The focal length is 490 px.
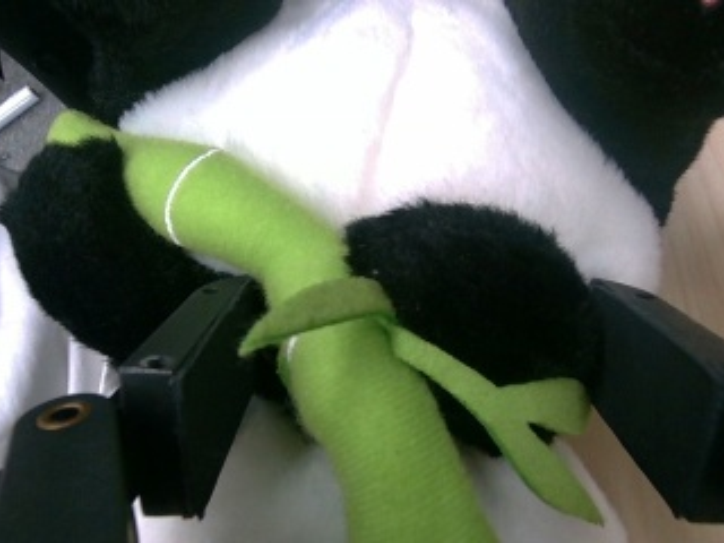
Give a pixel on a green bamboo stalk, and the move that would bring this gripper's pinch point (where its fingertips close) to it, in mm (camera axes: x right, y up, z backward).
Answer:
[345, 385], offset (-13, -9, 45)

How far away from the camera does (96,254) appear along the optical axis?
7.9 cm

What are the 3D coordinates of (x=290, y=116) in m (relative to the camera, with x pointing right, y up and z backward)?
(-0.014, 0.031, -0.099)

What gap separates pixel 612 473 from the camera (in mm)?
161

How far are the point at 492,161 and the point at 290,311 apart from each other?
0.051 metres

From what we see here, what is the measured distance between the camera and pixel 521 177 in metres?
0.094

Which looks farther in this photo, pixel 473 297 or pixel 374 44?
pixel 374 44

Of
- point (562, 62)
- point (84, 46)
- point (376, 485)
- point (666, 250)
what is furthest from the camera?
point (84, 46)

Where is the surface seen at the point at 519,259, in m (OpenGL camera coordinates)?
(0.023, 0.002, -0.072)

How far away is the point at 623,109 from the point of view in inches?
3.54

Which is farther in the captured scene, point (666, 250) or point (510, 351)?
point (666, 250)

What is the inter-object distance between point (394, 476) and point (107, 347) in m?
0.055

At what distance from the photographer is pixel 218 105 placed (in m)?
0.097

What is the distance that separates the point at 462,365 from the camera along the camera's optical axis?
7.2 centimetres

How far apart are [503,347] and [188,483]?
48mm

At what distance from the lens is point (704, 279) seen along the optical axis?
0.551 feet

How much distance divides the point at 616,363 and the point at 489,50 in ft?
0.207

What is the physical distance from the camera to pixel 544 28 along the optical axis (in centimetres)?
9.2
